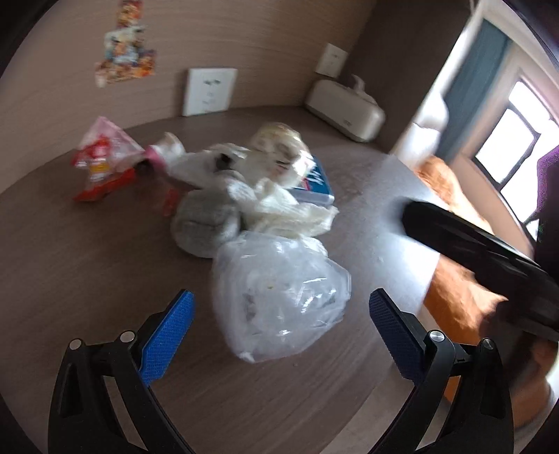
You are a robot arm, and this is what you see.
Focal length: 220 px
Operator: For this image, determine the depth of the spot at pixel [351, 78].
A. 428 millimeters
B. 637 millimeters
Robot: A
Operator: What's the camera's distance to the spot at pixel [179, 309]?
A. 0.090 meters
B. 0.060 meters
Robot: A
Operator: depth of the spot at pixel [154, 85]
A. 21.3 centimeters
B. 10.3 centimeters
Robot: A
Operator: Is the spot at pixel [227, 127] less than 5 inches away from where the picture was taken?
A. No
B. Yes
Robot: A
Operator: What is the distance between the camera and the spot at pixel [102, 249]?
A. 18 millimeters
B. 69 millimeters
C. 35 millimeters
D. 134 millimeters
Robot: D
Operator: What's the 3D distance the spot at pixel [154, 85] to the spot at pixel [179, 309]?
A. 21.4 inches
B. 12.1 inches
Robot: B
